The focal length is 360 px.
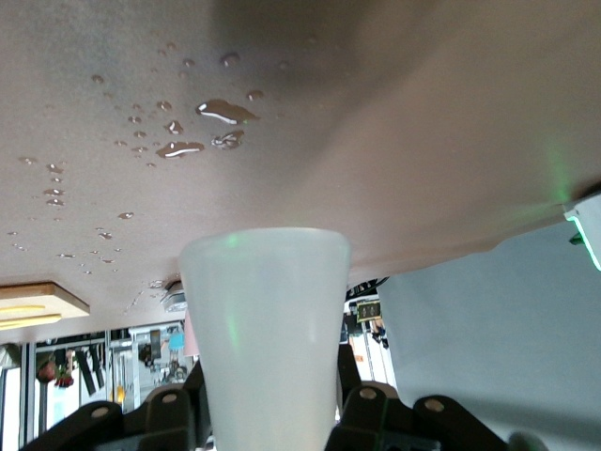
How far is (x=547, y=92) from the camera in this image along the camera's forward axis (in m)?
0.19

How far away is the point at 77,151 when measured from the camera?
17.8 cm

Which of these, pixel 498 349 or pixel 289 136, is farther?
pixel 498 349

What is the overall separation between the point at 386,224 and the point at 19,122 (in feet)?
1.22

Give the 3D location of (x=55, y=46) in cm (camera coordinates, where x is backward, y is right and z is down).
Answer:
(-11.6, -8.0, -5.8)

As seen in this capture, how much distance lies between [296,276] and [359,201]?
22.5 centimetres

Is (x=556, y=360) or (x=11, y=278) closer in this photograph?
(x=11, y=278)

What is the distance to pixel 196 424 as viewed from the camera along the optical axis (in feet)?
0.40

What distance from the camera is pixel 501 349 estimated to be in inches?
57.04

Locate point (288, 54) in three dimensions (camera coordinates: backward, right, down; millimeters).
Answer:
(-136, -5, -65)

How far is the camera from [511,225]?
60.9cm

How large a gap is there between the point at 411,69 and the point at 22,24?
0.458 ft

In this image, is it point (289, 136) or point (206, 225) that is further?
point (206, 225)

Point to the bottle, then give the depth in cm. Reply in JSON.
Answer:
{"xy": [266, 318], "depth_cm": 11.7}

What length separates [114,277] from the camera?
0.50m

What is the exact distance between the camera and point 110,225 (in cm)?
29.1

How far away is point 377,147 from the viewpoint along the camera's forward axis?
227 mm

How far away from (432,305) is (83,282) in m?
1.66
